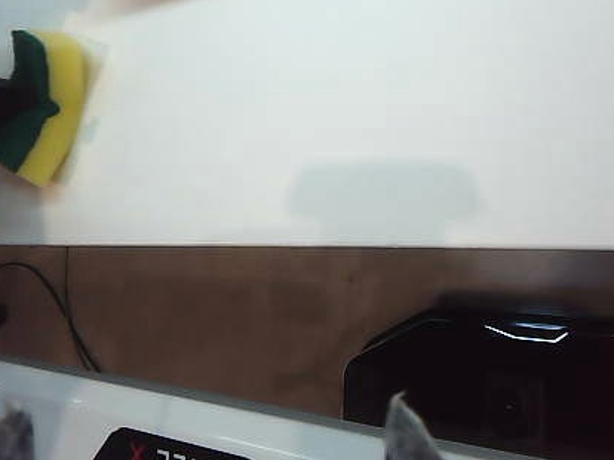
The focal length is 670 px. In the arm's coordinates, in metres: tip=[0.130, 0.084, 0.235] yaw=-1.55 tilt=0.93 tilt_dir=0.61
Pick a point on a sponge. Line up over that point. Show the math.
Sponge: at (31, 143)
Where the gripper would land: (591, 330)
Offset right in the image ≈ -0.351 m
Offset up in the image ≈ 0.106 m
Image right, in the arm's axes = (cos(yaw), sin(yaw)) = (cos(-1.55), sin(-1.55)) = (0.021, -1.000)
Image up, in the arm's axes = (-sin(yaw), cos(yaw)) = (1.000, 0.021)
Move = offset right × image right + offset up × image up = -0.351 × (0.021, -1.000) + 0.106 × (1.000, 0.021) = (0.099, 0.353) m
Target = tip + move = (0.130, 0.084) + (0.099, 0.353) = (0.229, 0.437) m
Length of the move = √(0.099² + 0.353²) = 0.367 m
Already lined up (within 0.02 m)? 0.367 ≥ 0.02, so no
